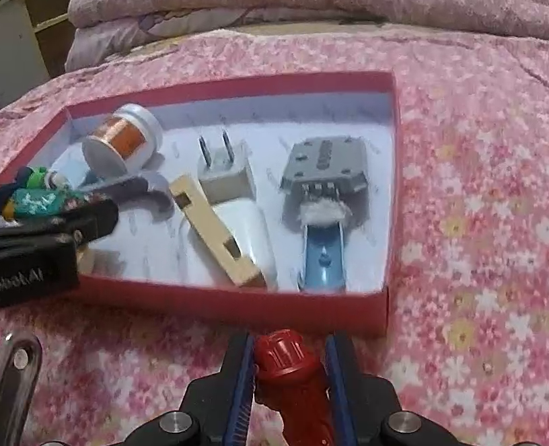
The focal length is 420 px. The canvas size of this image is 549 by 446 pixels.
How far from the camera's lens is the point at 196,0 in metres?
0.702

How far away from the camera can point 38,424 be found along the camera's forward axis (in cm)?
15.4

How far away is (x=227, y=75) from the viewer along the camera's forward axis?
41.5 centimetres

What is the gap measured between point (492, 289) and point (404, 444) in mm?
112

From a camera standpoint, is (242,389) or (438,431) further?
(242,389)

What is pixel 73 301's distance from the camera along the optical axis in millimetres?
201

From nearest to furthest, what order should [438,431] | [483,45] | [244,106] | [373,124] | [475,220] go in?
1. [438,431]
2. [475,220]
3. [373,124]
4. [244,106]
5. [483,45]

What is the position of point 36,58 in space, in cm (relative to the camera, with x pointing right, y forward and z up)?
(-86.4, 124.1, 59.8)

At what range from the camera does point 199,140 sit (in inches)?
11.25

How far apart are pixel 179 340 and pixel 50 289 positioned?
0.209 ft

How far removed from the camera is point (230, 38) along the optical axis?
499 millimetres

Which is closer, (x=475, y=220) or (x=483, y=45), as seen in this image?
(x=475, y=220)

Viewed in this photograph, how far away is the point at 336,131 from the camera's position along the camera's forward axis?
0.262m

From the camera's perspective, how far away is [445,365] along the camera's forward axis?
0.462 feet

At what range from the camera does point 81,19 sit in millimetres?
829

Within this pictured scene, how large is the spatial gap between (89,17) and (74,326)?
882 millimetres

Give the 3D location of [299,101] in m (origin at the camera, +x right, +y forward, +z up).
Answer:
(0.017, 0.281, 0.085)

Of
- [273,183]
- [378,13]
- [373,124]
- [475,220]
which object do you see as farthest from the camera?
[378,13]

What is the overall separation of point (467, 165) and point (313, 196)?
0.304ft

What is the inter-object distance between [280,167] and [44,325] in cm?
16.3

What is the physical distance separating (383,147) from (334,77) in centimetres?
6.2

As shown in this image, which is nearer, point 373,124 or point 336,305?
point 336,305

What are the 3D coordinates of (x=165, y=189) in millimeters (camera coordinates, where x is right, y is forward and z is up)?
(-62, 228, 19)
